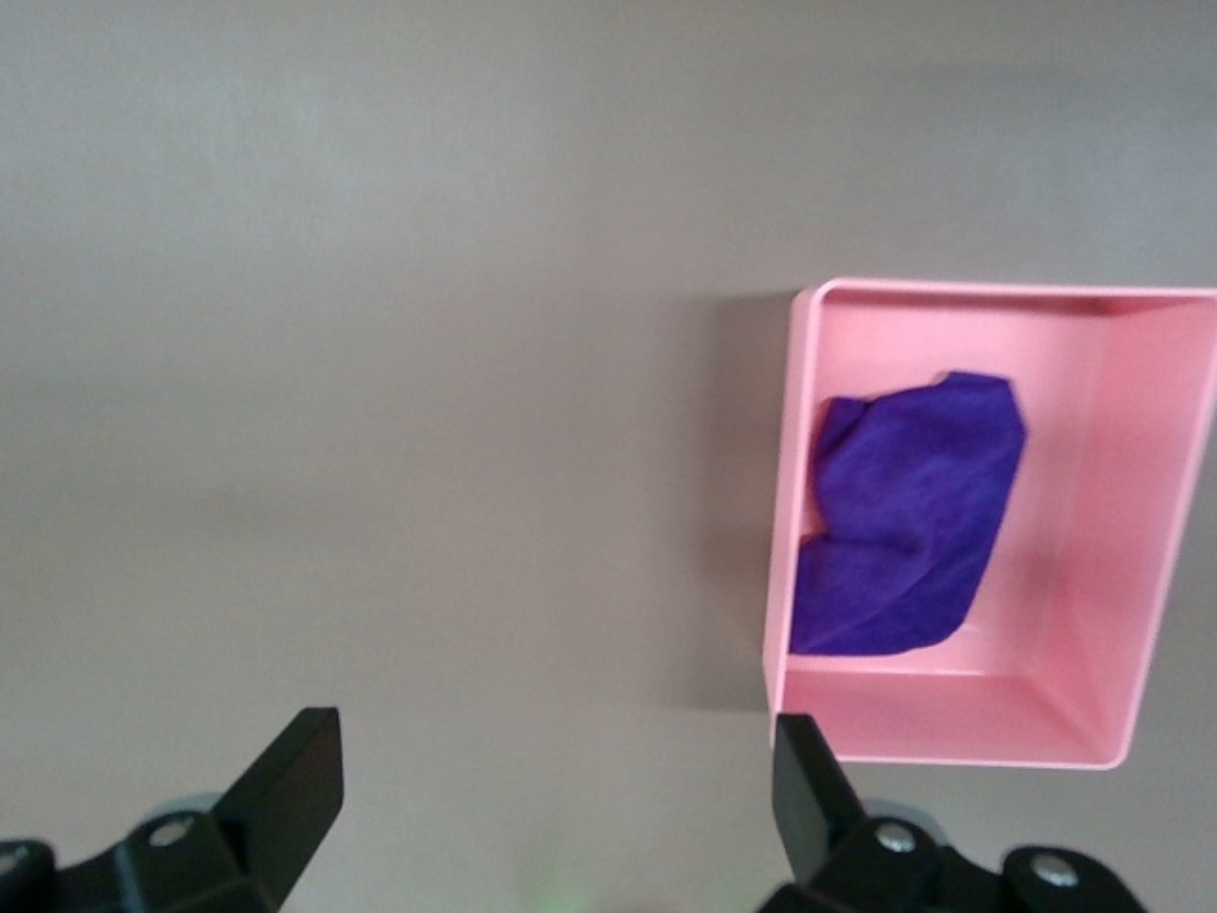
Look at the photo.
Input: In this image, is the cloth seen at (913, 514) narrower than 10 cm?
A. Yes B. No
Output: B. No
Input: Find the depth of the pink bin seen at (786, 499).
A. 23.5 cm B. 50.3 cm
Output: B. 50.3 cm
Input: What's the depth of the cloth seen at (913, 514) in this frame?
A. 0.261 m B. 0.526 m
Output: B. 0.526 m
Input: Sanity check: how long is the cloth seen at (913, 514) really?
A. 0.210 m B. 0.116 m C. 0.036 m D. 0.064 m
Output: A. 0.210 m
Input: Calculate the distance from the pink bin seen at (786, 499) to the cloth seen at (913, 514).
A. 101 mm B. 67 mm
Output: A. 101 mm
